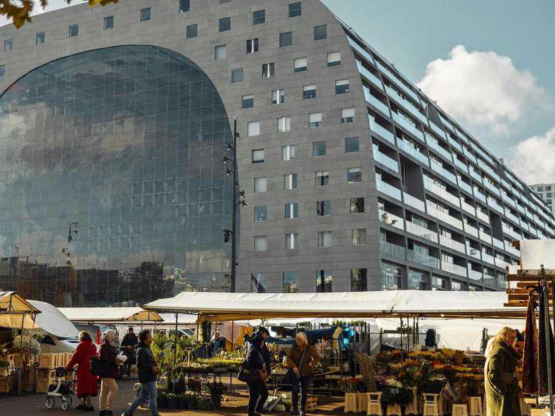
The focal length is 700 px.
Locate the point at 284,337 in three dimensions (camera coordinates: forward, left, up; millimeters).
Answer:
(28137, -266, -5246)

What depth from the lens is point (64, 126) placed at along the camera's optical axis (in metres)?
65.1

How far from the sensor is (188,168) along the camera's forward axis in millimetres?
57850

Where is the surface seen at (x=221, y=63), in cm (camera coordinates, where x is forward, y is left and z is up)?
(5852, 465, 1203)

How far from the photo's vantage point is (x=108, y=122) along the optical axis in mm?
62622

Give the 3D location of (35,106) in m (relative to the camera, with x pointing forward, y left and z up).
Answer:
(66.73, 23.24, 9.71)

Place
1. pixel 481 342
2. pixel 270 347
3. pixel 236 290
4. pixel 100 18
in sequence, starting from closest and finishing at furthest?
pixel 270 347 → pixel 481 342 → pixel 236 290 → pixel 100 18

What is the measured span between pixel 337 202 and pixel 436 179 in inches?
776

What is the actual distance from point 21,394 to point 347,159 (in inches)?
1459

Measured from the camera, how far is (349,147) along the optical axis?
2139 inches

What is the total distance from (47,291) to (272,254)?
22085 mm

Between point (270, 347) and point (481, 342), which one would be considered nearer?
point (270, 347)

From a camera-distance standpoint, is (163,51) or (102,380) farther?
(163,51)

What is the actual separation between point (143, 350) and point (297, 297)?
19.3 feet

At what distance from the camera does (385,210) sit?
56.1 metres

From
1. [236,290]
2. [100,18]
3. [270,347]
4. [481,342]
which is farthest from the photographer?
[100,18]

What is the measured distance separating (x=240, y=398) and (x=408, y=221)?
4309 centimetres

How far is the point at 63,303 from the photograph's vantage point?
61573 millimetres

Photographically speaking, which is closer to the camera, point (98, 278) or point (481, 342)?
point (481, 342)

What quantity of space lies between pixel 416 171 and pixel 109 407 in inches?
2112

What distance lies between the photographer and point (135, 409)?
1509 centimetres

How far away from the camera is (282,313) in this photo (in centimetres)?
1852

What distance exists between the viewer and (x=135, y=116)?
61103 millimetres
